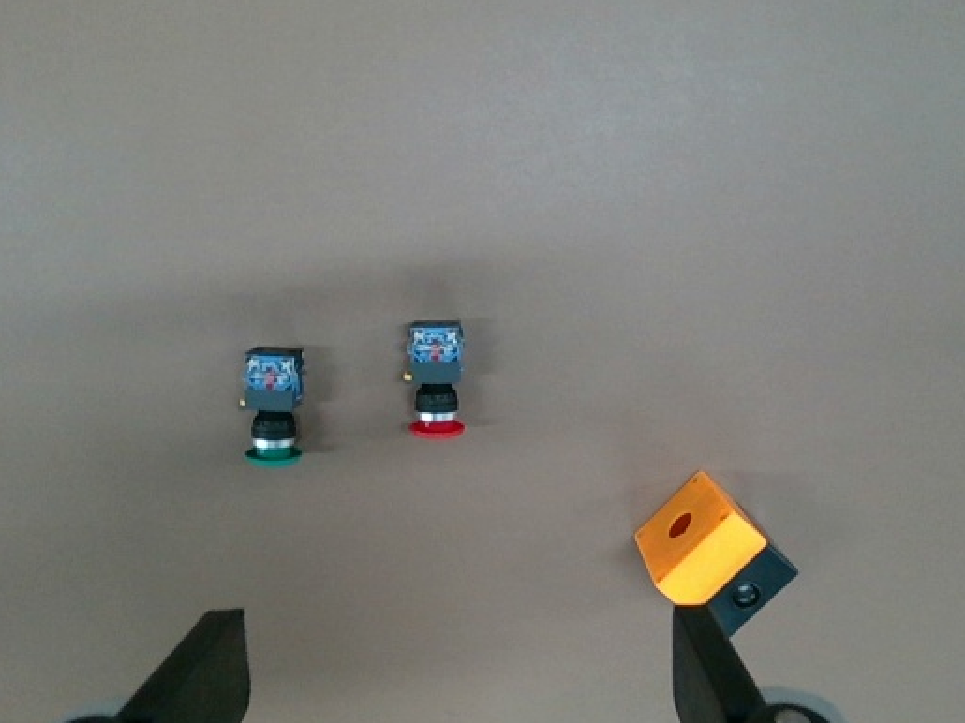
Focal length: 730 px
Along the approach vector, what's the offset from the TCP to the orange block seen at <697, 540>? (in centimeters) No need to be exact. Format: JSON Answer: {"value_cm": 30}
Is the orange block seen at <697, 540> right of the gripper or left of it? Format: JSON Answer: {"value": "right"}
